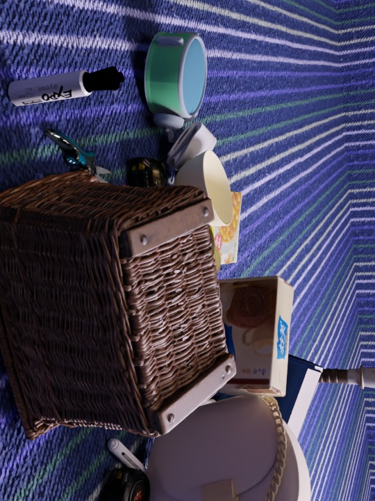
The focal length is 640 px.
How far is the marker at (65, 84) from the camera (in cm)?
63.6
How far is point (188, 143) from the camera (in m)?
1.005
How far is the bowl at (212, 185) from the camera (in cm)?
98.2
